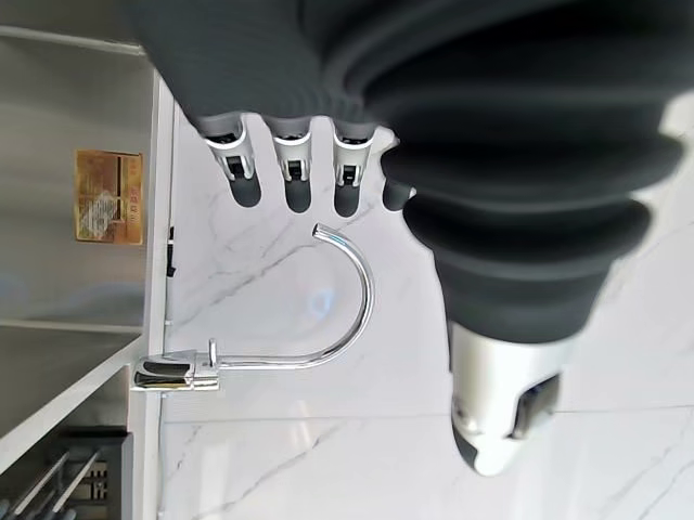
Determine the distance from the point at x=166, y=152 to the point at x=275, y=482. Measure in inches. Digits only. 22.4
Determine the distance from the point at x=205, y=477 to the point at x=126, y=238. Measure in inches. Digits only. 16.3
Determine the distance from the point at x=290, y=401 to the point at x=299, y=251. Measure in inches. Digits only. 10.3
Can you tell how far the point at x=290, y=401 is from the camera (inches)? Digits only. 23.2
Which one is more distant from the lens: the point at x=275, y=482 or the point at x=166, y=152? point at x=275, y=482
